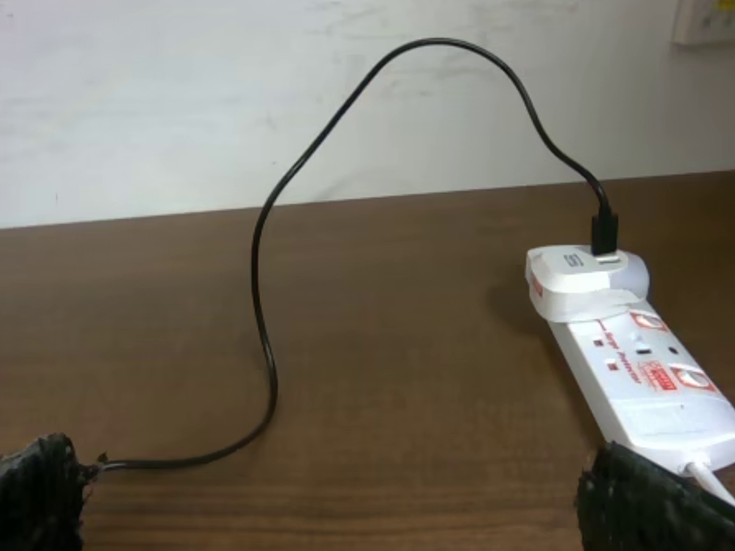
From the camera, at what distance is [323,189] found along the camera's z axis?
61.6 centimetres

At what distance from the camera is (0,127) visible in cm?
56.0

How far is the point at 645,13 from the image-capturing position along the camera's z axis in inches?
21.06

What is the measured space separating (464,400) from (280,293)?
19.2cm

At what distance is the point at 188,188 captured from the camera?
23.87 inches

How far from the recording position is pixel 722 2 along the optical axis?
52.0 centimetres

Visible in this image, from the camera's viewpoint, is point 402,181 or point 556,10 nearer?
point 556,10

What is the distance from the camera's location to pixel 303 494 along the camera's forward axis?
28.5cm

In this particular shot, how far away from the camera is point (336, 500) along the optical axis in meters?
0.280

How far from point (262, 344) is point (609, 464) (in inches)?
13.01

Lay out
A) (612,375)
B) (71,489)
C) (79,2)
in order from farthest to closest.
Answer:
(79,2) > (612,375) > (71,489)

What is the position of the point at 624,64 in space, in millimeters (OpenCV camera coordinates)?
(263, -217, 559)

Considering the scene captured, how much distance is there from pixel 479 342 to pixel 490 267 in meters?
0.108

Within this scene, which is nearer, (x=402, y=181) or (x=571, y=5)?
(x=571, y=5)

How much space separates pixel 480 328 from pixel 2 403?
34.5 cm

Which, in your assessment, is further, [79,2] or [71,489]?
[79,2]

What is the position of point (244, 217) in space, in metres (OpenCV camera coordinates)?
(-0.141, -0.065, 0.600)

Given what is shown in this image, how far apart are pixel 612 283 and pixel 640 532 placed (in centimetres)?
29.2

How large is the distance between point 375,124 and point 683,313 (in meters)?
0.343

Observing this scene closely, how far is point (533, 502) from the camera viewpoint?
0.901 ft

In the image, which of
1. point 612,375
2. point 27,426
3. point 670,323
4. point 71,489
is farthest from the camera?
point 670,323

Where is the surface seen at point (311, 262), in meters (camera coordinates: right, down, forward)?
(-0.053, -0.012, 0.500)

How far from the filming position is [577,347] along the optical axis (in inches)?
13.27
